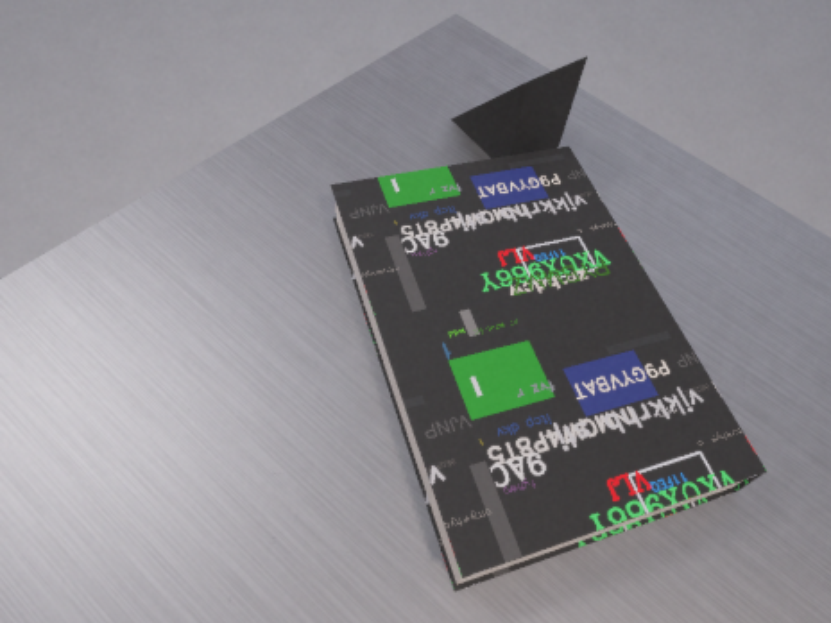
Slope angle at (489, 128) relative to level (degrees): 90°
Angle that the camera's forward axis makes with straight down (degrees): 34°
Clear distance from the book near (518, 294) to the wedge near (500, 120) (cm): 1.2 centimetres
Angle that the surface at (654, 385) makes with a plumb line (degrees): 90°
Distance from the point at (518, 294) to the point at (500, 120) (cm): 11.1 centimetres
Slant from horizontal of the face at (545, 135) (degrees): 90°
